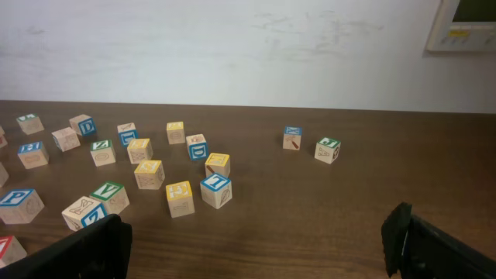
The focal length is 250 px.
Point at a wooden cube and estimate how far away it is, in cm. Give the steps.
Pixel: (21, 204)
Edges: (22, 189), (22, 223)
Span in pixels = 223 - 189 = 34 px
Actual span ~ 4.2 cm
Distance from the camera = focal length * actual span / span in pixels = 250 * 4.2 / 34 = 30.9 cm
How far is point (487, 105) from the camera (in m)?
0.600
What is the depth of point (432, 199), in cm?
35.2
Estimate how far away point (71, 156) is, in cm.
44.7
